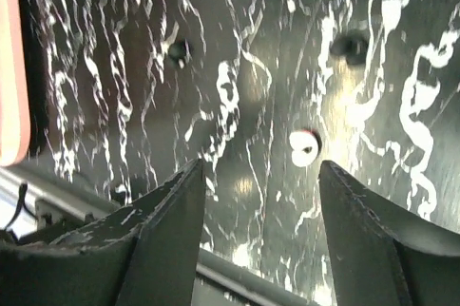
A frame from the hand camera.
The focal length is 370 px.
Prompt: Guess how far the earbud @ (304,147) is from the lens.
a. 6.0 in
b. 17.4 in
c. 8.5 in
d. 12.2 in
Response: d

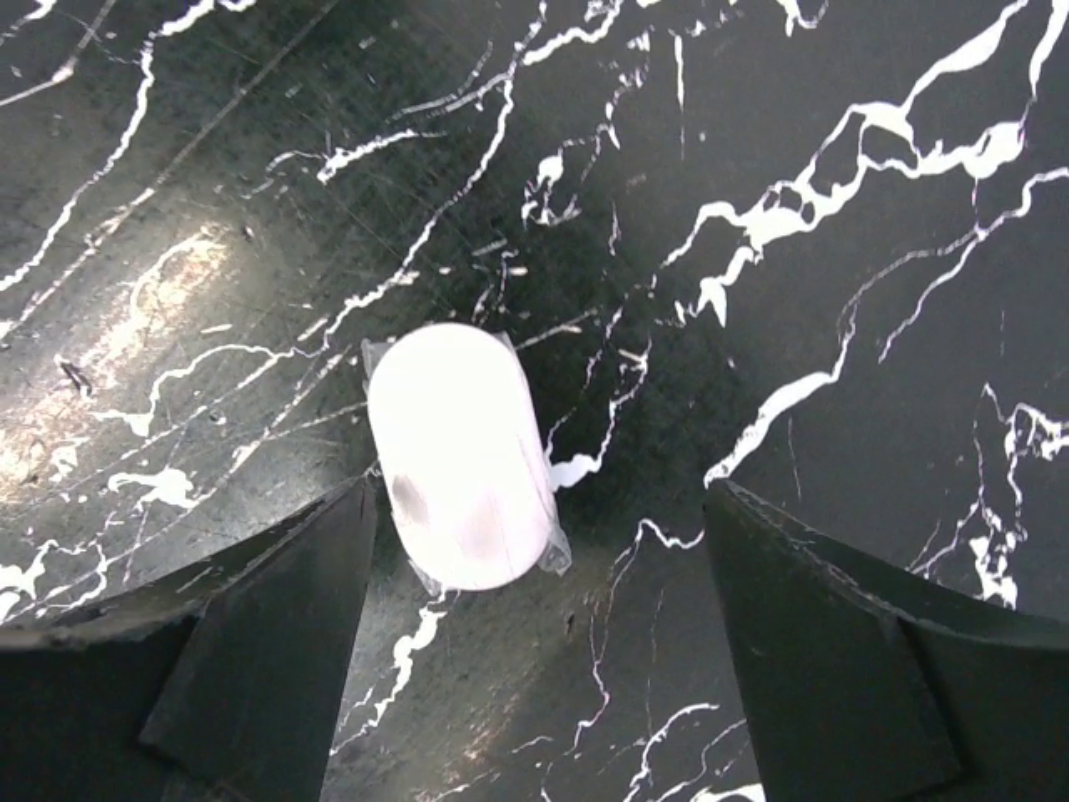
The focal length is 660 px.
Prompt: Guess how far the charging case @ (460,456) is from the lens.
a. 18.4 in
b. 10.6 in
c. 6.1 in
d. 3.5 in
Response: c

